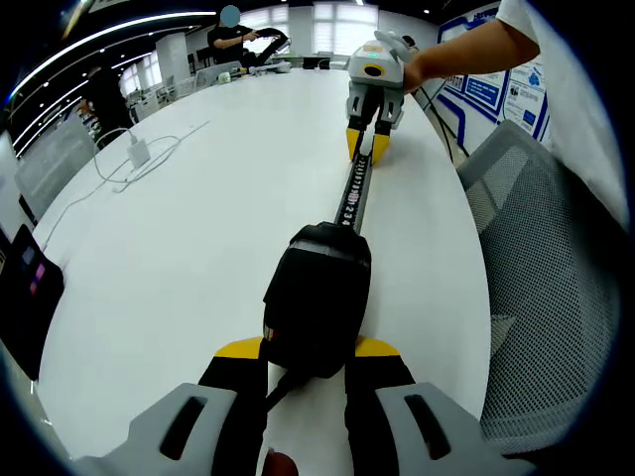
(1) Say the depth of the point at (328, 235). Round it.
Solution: 9 cm.
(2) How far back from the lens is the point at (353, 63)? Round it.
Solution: 20 cm.
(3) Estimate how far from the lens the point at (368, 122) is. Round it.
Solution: 28 cm.
